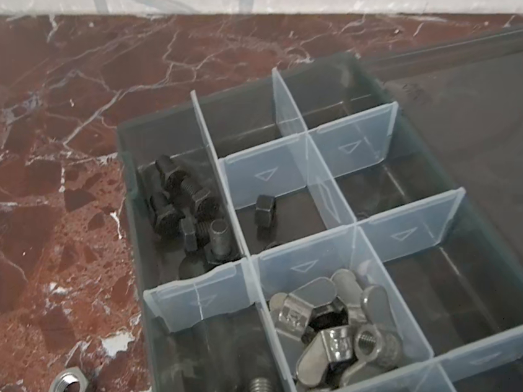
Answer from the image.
Q: Looking at the translucent plastic divider at pixel [351, 140], how wide is it? Use cm.
A: About 5.3cm.
Q: Tell me the distance from the camera to the dark-grey plastic organizer box at pixel [309, 135]. Use cm.
A: Somewhere near 27.5cm.
